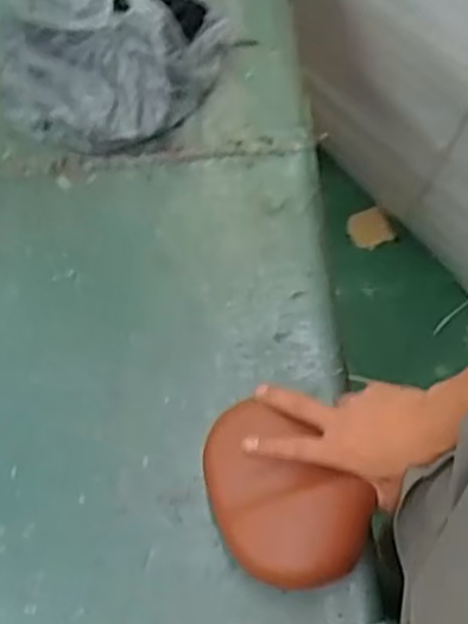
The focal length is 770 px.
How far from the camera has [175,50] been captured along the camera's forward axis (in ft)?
2.905

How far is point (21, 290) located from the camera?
0.891 metres

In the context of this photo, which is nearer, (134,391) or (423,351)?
(134,391)

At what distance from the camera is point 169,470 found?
0.801 meters

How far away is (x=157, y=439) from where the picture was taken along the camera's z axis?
81.2 cm

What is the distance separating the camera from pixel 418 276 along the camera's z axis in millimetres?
1607

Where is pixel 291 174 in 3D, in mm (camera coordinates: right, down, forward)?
(69, -161, 922)

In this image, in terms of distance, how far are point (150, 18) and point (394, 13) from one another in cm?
51.1

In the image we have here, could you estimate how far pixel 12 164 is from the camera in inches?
37.79

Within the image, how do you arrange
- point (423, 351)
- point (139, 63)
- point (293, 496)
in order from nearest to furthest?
1. point (293, 496)
2. point (139, 63)
3. point (423, 351)

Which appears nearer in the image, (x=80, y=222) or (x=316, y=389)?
(x=316, y=389)

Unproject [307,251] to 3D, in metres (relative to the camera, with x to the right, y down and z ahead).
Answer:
(0.085, -0.069, 0.890)

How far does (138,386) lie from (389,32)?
78.1cm

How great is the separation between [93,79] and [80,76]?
15mm

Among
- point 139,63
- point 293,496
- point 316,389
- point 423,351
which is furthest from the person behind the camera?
point 423,351

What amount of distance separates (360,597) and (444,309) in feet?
3.130

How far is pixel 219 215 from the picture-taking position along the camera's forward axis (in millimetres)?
919

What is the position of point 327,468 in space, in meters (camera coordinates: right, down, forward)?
(0.084, 0.142, 0.681)

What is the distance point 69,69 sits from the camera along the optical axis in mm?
944

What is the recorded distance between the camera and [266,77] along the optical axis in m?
0.980

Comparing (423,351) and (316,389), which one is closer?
(316,389)

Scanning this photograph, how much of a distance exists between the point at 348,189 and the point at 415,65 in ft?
1.613

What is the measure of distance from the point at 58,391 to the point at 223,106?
414 millimetres
